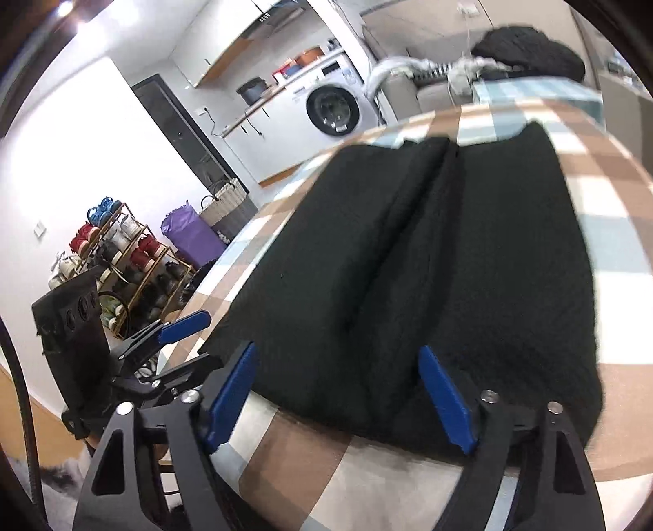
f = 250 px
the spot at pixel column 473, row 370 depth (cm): 10.8
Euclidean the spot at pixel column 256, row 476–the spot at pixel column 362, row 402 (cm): 9.8
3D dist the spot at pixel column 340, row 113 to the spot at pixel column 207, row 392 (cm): 231.2
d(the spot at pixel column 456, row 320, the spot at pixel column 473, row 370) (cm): 3.1
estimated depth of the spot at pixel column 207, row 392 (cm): 7.0
